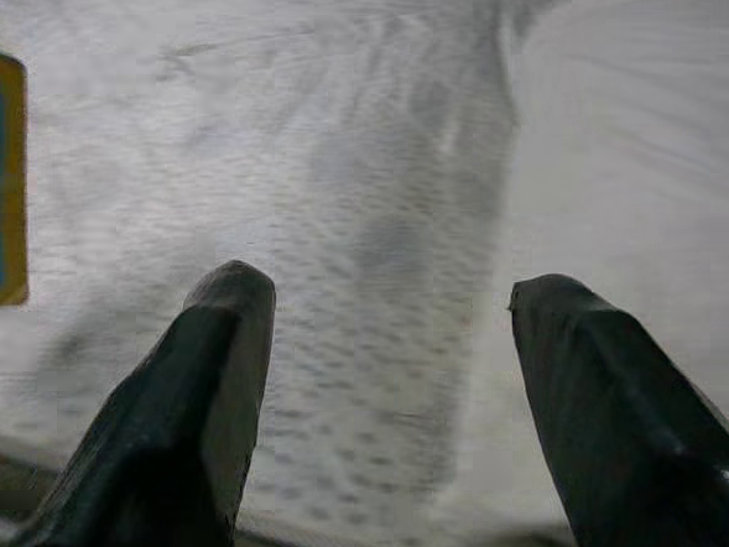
### Please compute the straight-line distance between the spot at [467, 488] and the spot at [380, 212]. Measure in cm.
27.9

### Estimate the distance from the camera to the spot at [410, 154]. Measure in cm.
54.5

### I'm trying to tell which is farther from the camera, the spot at [380, 212] or the spot at [220, 134].
spot at [220, 134]

### How far is the spot at [81, 162] from the spot at [220, 134]? Measure in cm.
14.5

